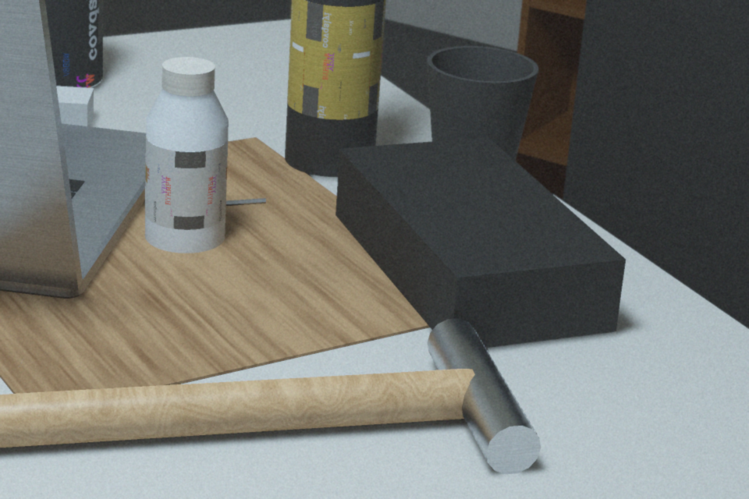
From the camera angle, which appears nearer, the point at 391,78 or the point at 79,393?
the point at 79,393

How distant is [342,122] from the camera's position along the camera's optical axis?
1140 mm

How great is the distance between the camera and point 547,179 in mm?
2620

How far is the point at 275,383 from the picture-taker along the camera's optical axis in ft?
2.803

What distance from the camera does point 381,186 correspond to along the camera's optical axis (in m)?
1.028

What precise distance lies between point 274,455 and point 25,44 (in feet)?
0.757

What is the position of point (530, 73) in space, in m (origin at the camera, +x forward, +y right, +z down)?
(1.147, 0.101, -0.114)

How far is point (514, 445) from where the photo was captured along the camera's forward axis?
2.739 ft

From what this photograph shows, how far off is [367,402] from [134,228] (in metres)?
0.262

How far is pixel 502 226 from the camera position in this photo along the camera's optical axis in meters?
0.987

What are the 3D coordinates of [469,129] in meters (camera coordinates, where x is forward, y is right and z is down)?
(1.126, 0.060, -0.076)

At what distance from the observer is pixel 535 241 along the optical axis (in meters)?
0.972

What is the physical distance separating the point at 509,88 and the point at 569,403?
0.274 metres

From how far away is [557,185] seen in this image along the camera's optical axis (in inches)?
104.74

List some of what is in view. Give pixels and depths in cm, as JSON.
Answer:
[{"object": "box", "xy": [478, 241], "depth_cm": 96.7}, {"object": "cup", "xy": [480, 99], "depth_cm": 111.3}]

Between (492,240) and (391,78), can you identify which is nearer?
(492,240)

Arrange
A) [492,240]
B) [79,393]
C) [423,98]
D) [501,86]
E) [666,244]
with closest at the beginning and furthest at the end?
[79,393] < [492,240] < [501,86] < [666,244] < [423,98]

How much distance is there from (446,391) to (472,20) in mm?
3467
